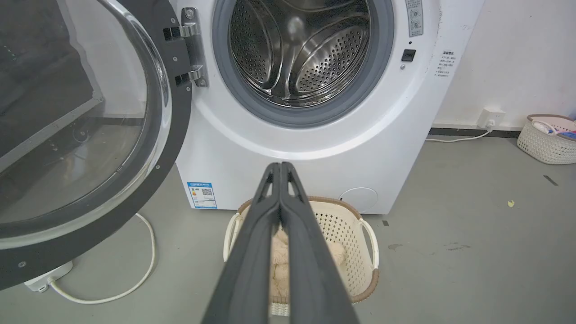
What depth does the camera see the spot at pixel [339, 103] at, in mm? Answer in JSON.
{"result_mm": 483}
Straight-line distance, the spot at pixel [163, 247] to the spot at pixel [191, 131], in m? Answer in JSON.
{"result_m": 0.346}
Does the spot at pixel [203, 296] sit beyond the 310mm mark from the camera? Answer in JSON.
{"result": true}
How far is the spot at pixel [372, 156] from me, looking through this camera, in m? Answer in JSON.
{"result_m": 0.537}
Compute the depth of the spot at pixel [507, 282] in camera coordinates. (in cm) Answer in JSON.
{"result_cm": 53.7}
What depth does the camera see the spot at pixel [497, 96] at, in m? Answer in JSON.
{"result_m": 0.995}
